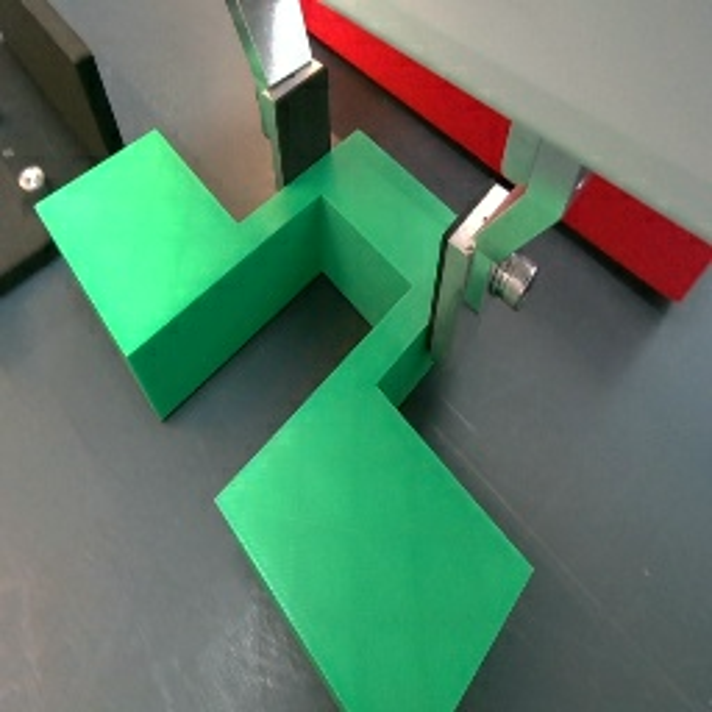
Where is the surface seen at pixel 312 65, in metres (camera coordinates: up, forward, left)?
(0.074, 0.146, 0.012)

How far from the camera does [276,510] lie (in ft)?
0.352

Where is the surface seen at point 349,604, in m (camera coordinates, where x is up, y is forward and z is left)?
(-0.043, 0.099, 0.000)

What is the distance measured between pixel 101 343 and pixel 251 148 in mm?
94

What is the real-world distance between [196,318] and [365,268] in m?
0.060

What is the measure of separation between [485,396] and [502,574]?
56mm

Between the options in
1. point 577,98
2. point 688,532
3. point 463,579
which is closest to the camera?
point 577,98

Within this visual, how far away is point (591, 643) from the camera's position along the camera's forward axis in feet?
0.388

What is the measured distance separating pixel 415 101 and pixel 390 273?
0.097 metres

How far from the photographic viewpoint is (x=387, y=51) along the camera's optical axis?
0.206m

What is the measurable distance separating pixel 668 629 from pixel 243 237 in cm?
15.4

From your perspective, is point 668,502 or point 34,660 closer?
point 34,660

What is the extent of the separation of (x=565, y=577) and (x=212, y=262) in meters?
0.130

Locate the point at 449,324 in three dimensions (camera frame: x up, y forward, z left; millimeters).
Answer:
(7, 127, -29)

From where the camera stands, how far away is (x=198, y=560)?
0.409 ft

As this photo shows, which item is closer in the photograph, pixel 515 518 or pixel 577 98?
pixel 577 98

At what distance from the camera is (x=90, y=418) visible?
0.142 m

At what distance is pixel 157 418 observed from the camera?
143 mm

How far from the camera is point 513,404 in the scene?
14.9 cm

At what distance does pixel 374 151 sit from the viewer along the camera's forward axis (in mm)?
167

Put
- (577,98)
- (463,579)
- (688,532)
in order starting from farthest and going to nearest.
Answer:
(688,532)
(463,579)
(577,98)

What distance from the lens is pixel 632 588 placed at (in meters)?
0.125
